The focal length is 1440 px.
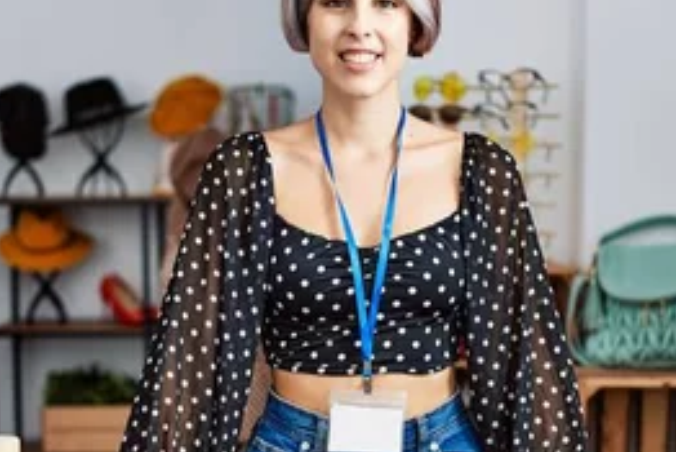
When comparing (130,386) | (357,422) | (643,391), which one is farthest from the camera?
(130,386)

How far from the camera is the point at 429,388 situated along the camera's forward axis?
6.43 ft

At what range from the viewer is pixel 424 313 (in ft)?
6.43

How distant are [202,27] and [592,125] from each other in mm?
2190

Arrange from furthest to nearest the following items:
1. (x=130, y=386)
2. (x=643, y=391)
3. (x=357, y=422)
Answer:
(x=130, y=386), (x=643, y=391), (x=357, y=422)

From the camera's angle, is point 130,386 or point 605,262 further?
point 130,386

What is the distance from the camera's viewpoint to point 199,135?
15.7 feet

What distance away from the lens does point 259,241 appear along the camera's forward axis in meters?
1.95

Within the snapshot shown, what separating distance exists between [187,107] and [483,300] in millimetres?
3517

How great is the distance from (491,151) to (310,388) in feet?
1.39

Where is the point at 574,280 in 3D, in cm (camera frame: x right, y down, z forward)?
(63, 15, 386)

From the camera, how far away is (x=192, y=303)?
1.92 metres

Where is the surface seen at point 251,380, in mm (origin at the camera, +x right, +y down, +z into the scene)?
(-122, 218, 2008)

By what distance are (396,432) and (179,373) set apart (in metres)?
0.30

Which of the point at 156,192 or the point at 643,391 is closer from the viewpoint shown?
the point at 643,391

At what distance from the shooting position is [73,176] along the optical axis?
569 cm

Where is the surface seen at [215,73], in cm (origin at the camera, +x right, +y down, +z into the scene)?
(-48, -59, 568)

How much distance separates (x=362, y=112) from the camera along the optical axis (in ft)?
6.52

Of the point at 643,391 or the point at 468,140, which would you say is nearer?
the point at 468,140

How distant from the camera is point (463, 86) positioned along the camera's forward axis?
3946 mm

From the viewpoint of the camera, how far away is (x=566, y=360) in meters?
2.01

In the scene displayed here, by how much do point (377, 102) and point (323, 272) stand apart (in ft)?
0.82

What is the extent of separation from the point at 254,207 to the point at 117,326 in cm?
358
